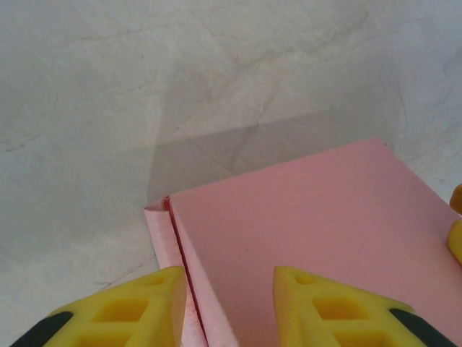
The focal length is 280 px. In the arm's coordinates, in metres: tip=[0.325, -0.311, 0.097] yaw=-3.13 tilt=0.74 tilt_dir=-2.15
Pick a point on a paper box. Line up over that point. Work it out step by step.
Paper box: pixel (310, 217)
Spot straight below the gripper: (214, 275)
Gap right in the image ≈ 0.049 m
Gap up in the image ≈ 0.020 m
Image right, in the arm's axes = (cos(yaw), sin(yaw)) = (cos(-3.13), sin(-3.13)) = (-1.000, -0.012)
Image up, in the arm's axes = (-sin(yaw), cos(yaw)) = (0.012, -1.000)
Move = gap right × image right + gap up × image up = 0.049 × (-1.000, -0.012) + 0.020 × (0.012, -1.000) = (-0.049, -0.021) m
New position = tip + move = (0.325, -0.311) + (-0.049, -0.021) = (0.276, -0.332) m
Distance to move = √((-0.049)² + (-0.021)²) = 0.053 m
Lined up before moving (within 0.02 m)? 0.053 ≥ 0.02, so no
